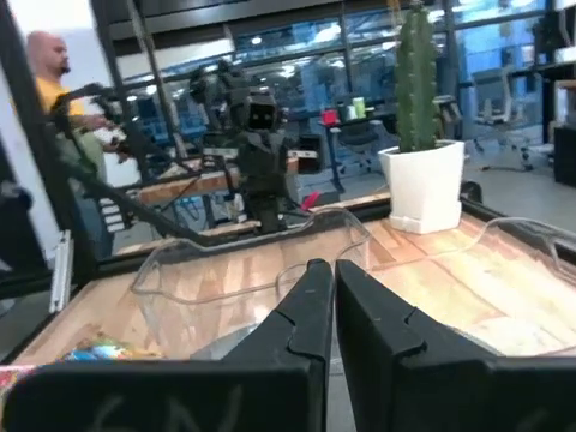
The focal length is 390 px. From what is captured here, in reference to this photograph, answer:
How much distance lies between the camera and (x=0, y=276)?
2.681ft

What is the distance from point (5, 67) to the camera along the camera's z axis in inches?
25.80

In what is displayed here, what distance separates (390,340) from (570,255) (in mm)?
539

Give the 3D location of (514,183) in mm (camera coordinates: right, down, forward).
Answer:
(2047, -298, 3435)

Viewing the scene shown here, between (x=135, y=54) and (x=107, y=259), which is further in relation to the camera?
(x=135, y=54)

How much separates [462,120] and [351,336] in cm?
546.0

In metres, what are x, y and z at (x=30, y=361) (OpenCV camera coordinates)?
(-0.330, 0.187, 0.512)

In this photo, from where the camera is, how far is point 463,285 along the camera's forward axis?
482 mm

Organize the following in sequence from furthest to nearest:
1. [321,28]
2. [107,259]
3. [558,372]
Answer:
[321,28]
[107,259]
[558,372]

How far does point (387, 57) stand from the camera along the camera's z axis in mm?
4686

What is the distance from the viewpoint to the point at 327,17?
4.627 meters

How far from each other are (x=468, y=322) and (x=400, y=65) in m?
0.417

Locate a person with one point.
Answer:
(59, 89)

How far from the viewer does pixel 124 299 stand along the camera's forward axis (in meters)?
0.646

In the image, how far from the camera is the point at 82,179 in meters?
0.717

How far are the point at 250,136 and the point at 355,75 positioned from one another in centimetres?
456.2

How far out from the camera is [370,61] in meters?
4.719

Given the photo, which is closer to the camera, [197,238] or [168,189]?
[197,238]
